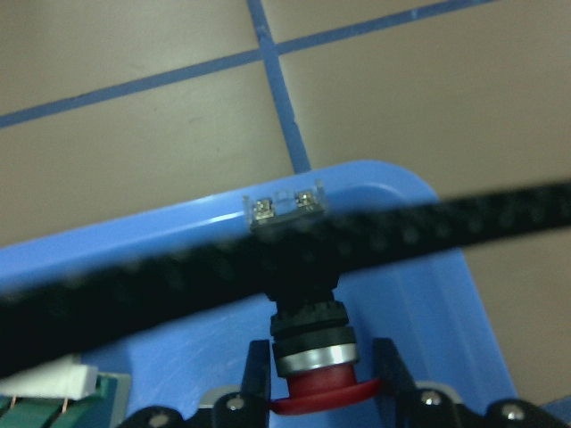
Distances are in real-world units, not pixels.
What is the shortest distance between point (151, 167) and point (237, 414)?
169mm

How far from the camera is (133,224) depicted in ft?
0.651

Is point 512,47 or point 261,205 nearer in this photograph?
point 261,205

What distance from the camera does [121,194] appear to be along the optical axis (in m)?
0.236

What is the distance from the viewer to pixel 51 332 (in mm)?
143

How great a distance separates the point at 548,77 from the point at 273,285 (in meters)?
0.223

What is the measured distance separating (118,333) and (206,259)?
4.3 centimetres

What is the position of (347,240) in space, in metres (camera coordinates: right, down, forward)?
(0.021, 0.009, 0.145)

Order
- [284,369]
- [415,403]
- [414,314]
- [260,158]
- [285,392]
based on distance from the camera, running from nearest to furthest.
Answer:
1. [415,403]
2. [284,369]
3. [285,392]
4. [414,314]
5. [260,158]

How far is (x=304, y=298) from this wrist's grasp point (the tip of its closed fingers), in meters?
0.032

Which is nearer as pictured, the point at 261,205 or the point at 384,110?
the point at 261,205

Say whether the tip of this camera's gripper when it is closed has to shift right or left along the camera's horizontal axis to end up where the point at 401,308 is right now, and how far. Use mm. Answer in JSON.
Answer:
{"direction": "right", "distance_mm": 44}

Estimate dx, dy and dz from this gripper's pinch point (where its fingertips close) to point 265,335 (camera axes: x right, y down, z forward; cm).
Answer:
(-2.4, 0.2, 4.4)

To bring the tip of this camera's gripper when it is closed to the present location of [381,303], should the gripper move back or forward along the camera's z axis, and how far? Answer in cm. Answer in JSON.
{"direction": "forward", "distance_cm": 4.5}

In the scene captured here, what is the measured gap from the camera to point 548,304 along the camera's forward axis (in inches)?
8.07

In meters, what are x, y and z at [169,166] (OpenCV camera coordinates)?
(-0.069, -0.029, 0.241)

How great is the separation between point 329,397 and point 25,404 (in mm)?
124

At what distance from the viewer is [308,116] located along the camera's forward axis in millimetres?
249

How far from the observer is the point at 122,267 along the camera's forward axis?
0.153m

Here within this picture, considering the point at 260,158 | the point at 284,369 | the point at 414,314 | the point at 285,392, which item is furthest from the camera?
the point at 260,158

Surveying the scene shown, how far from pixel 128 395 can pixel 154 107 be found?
164mm

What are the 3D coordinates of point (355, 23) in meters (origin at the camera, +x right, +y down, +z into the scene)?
(0.045, -0.127, 0.273)

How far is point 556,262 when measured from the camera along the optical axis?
8.34 inches

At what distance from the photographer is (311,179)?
20.1 cm

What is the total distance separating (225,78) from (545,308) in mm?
221

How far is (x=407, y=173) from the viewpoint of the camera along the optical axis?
0.656 feet

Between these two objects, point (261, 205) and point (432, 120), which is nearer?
point (261, 205)
